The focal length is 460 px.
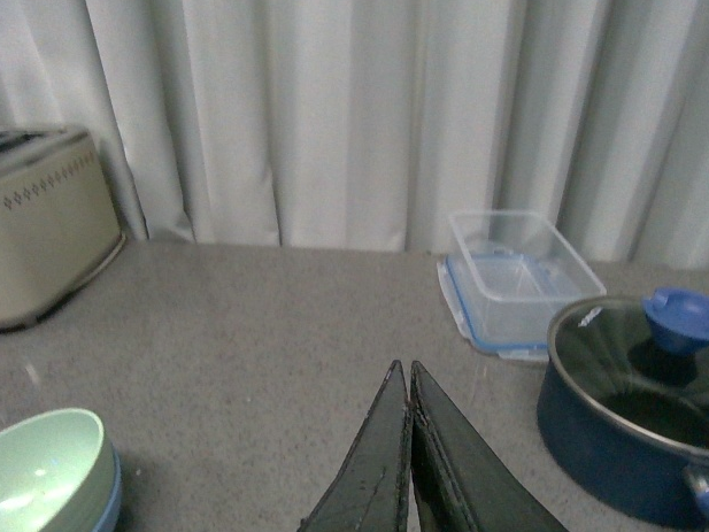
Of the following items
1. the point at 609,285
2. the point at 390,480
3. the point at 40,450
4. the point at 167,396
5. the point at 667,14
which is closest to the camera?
the point at 390,480

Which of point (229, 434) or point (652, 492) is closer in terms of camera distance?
point (652, 492)

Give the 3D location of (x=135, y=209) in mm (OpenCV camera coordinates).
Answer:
(-341, -88, 711)

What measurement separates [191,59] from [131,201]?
249 mm

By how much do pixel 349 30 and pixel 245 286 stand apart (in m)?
0.35

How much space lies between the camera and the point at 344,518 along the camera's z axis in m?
0.06

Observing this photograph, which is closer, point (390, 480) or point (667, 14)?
point (390, 480)

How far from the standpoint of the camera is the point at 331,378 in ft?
1.53

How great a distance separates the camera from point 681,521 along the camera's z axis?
0.32m

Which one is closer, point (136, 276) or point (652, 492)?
point (652, 492)

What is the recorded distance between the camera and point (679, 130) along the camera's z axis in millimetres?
603

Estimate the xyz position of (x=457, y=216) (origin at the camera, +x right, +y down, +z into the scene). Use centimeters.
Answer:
(14.6, -7.0, 64.7)

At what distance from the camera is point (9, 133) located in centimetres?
61.6

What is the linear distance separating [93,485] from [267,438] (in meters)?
0.15

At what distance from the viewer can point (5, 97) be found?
2.104 ft

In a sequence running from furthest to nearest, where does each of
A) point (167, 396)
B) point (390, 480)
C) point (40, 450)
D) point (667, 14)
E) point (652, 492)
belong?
point (667, 14)
point (167, 396)
point (40, 450)
point (652, 492)
point (390, 480)

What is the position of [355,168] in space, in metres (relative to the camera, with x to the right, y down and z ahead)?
(0.002, -0.135, 0.634)

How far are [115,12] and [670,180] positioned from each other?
2.470ft

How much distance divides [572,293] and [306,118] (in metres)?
0.40

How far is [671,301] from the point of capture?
341 millimetres

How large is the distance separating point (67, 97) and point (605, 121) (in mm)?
726

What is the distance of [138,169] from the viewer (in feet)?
2.13

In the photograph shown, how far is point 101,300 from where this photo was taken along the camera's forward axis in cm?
60.3
